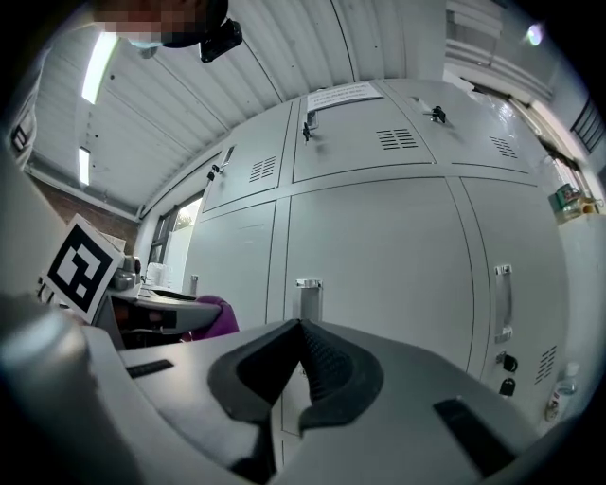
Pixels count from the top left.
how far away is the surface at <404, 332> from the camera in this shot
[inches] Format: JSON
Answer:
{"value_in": 5.3}
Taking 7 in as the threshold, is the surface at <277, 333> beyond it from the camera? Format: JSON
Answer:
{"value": false}
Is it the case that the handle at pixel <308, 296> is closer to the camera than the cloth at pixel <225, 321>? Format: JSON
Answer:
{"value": false}
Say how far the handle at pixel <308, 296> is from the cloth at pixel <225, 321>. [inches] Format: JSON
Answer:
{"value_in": 4.3}
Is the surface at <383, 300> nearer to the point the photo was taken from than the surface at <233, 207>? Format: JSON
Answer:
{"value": true}
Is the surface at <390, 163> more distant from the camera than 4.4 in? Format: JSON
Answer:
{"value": true}
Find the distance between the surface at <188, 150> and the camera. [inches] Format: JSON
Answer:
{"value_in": 55.8}
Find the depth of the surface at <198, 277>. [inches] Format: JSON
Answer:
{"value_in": 11.4}
